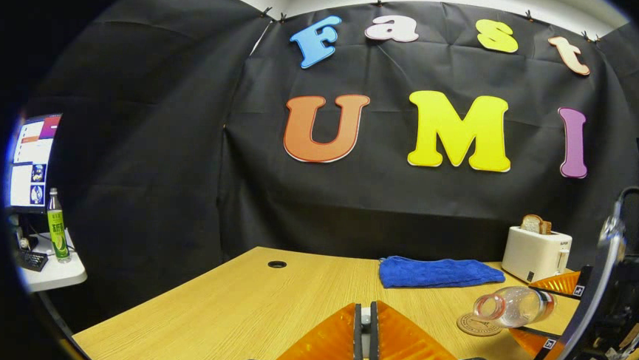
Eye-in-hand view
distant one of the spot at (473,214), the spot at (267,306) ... The spot at (473,214).
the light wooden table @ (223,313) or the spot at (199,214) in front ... The light wooden table @ (223,313).
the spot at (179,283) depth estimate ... 60.0 cm.
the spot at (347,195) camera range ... 67.4 cm.
